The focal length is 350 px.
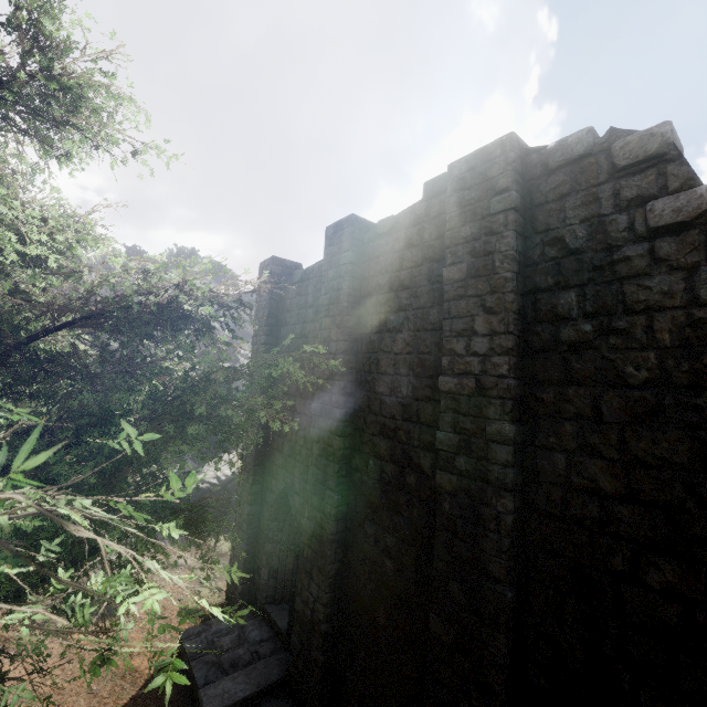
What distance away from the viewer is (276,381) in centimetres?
1254

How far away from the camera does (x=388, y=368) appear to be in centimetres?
802

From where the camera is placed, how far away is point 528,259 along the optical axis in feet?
18.7

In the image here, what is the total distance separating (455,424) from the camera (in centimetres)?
599

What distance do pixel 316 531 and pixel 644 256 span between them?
28.0 ft

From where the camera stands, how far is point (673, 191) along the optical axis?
14.3 feet

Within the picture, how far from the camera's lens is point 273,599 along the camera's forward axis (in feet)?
38.1

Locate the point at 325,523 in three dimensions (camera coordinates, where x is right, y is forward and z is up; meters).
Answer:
(-0.69, 8.60, -4.13)

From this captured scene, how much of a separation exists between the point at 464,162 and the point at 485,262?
80.2 inches

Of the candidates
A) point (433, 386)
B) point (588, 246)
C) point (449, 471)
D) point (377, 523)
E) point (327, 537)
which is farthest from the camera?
point (327, 537)

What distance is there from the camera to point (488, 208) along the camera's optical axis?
5.92m

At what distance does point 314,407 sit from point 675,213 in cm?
787

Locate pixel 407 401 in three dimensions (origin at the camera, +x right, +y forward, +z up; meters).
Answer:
(1.13, 7.45, -1.01)

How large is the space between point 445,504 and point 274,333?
896cm

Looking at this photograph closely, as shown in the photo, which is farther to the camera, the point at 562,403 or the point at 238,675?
the point at 238,675

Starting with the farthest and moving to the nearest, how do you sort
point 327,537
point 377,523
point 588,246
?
1. point 327,537
2. point 377,523
3. point 588,246

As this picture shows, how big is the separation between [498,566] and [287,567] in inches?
347

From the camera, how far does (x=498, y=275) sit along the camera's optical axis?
5648mm

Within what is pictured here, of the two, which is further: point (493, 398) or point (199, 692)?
point (199, 692)

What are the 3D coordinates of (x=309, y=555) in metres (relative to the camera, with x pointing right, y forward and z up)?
(-1.11, 8.98, -5.12)

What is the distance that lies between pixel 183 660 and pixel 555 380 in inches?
478

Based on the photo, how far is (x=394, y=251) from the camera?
8250 millimetres

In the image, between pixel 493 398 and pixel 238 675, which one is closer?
pixel 493 398
